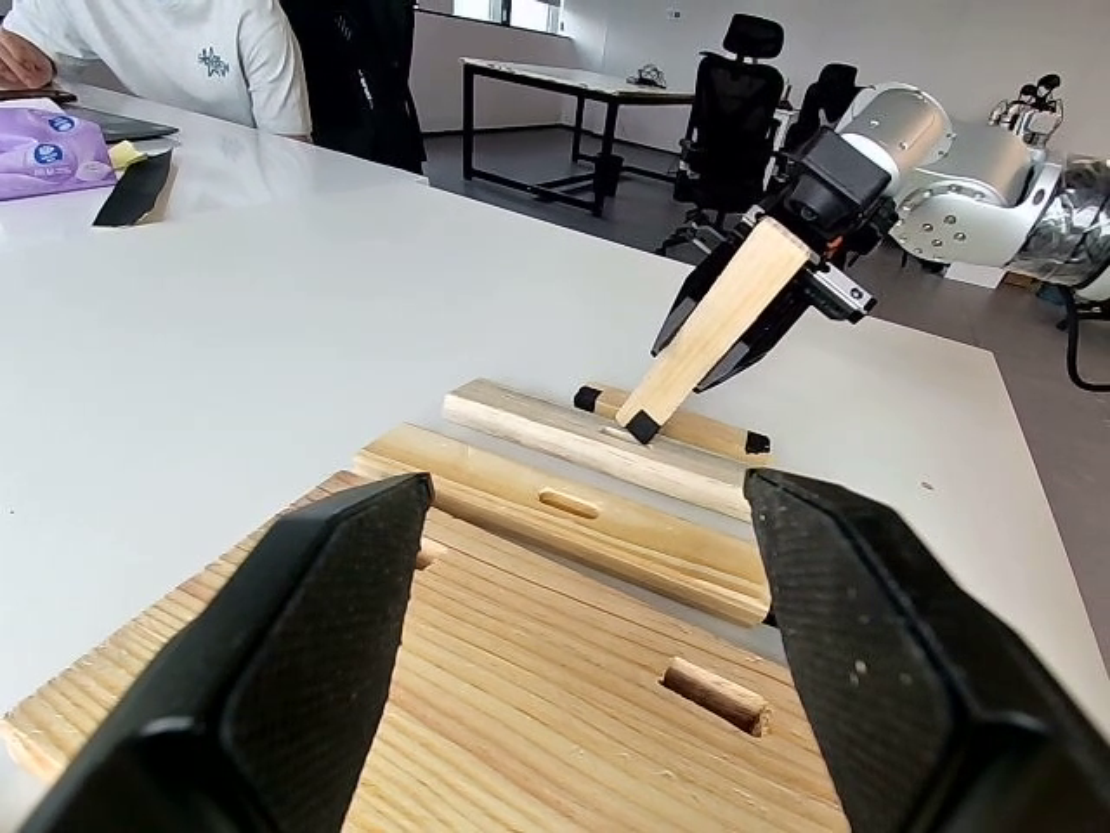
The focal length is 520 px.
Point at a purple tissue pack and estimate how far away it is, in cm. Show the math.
Pixel: (52, 151)
Endpoints: (58, 113), (58, 191)
Span in pixels = 191 - 113 = 78 px
Physical span ≈ 7.3 cm
Depth = focal length · physical span / span in pixels = 520 · 7.3 / 78 = 48.7 cm
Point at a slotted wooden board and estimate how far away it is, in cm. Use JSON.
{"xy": [533, 719], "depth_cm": 17.4}
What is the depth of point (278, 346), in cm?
37.3
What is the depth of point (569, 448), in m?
0.32
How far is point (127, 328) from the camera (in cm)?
36.3
